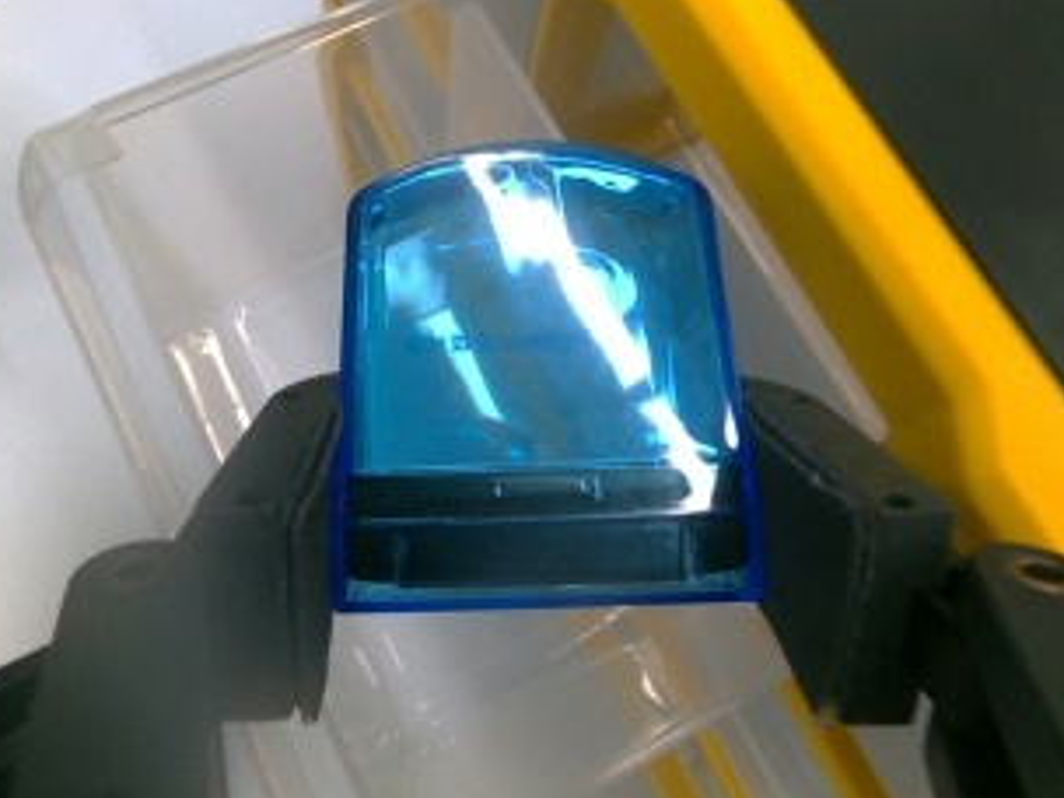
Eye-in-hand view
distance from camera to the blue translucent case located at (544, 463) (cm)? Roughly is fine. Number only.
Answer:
8
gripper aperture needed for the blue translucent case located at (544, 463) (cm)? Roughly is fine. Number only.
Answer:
5
